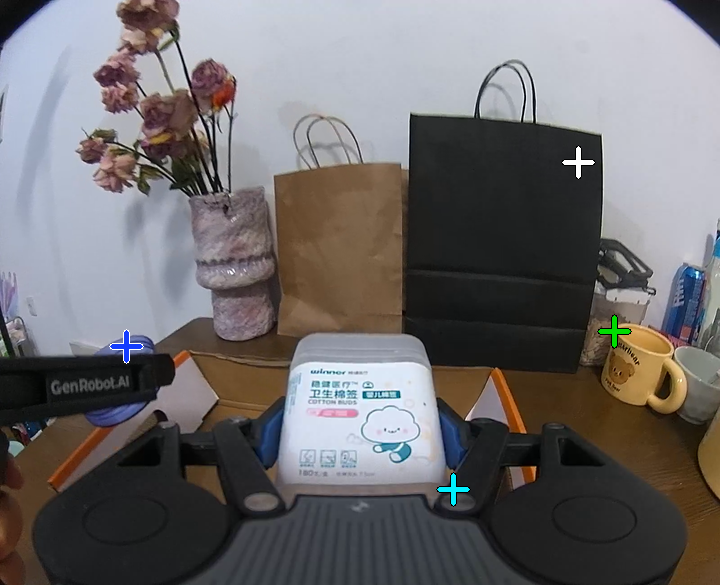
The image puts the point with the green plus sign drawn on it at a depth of 38.8 cm.
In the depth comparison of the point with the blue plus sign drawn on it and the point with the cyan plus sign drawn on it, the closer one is the point with the cyan plus sign drawn on it.
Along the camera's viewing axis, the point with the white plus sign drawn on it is 31.6 cm out.
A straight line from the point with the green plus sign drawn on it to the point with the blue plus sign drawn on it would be 56.5 cm long.
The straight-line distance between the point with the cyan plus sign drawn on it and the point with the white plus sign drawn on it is 43.0 cm.
